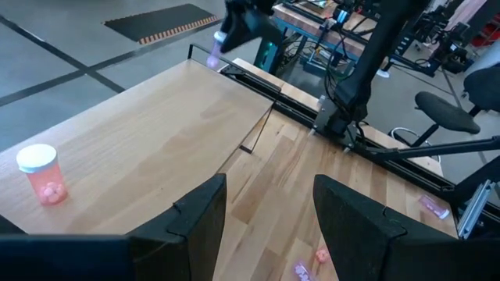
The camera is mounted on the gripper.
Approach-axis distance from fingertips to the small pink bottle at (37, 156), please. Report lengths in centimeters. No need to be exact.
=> 10 cm or so.
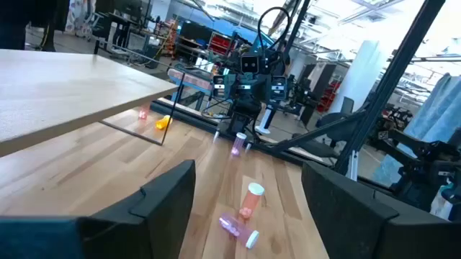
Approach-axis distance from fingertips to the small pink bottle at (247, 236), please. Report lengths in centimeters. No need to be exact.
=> 19 cm or so.
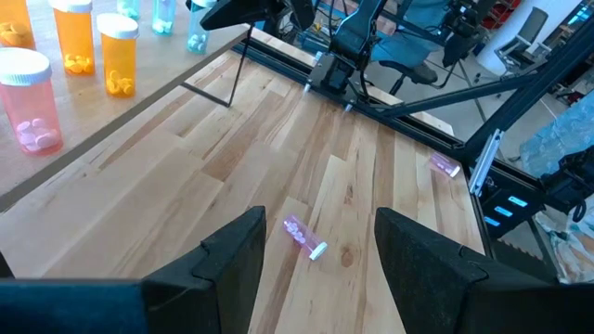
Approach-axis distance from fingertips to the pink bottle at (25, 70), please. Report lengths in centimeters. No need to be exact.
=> 7 cm or so.
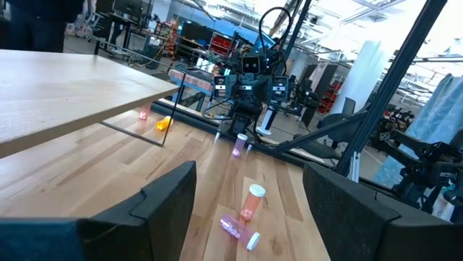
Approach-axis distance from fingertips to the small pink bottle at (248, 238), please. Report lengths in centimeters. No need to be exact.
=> 19 cm or so.
